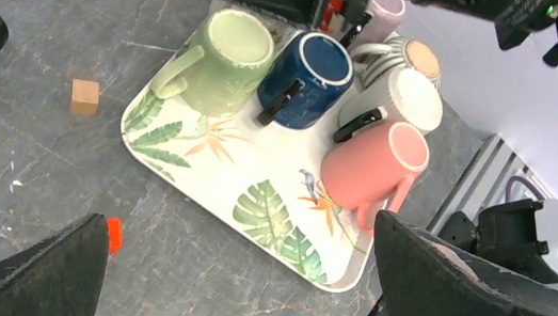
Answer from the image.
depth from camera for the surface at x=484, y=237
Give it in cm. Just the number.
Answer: 50.3
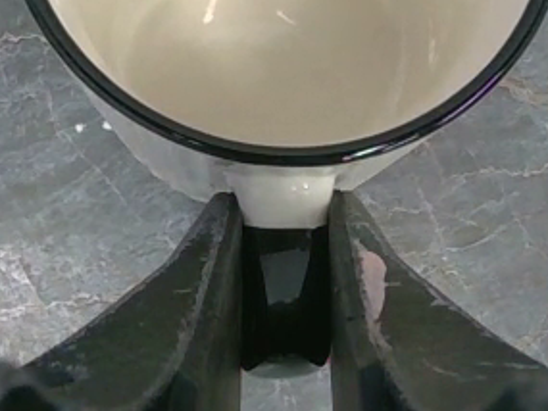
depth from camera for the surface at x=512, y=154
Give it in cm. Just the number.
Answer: 23.3
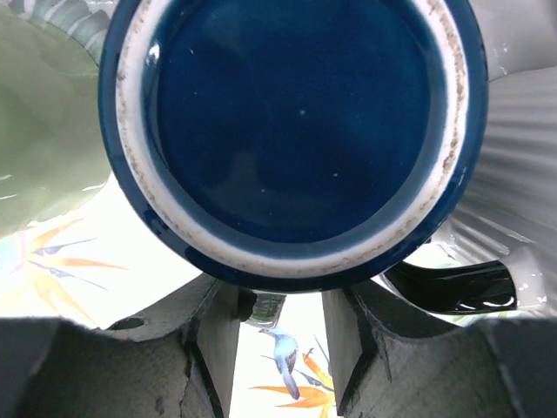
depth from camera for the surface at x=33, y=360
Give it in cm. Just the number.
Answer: 3.3
